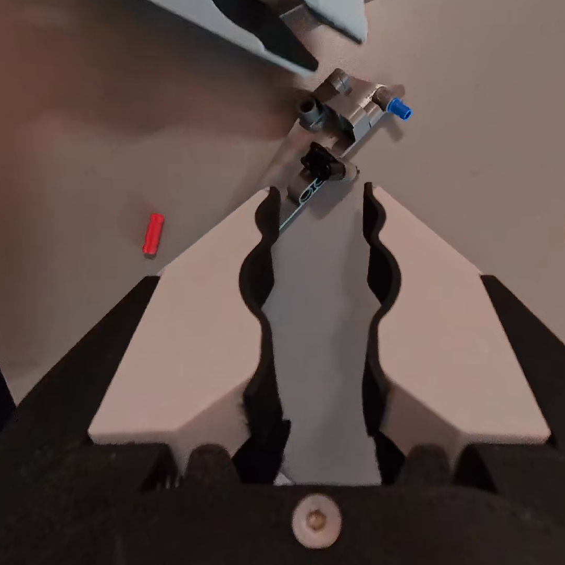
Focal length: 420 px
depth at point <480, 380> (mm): 70
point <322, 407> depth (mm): 170
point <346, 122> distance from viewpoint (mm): 148
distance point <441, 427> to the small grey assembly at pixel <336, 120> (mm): 124
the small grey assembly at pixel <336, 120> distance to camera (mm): 155
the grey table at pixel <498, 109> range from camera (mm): 156
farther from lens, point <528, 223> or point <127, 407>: point <528, 223>
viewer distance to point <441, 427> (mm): 66
